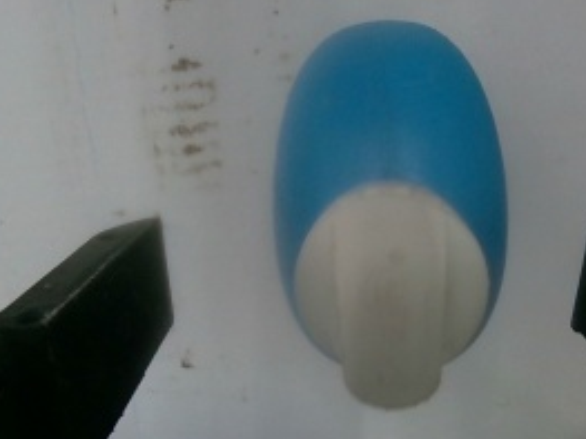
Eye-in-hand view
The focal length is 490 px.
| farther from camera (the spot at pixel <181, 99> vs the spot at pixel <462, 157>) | The spot at pixel <181, 99> |
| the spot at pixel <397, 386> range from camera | 0.077 m |
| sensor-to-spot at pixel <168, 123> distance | 0.275 m |
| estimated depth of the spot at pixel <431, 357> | 0.075 m |
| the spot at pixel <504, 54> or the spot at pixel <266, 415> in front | The spot at pixel <504, 54> |
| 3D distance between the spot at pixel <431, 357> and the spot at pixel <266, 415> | 0.257 m |
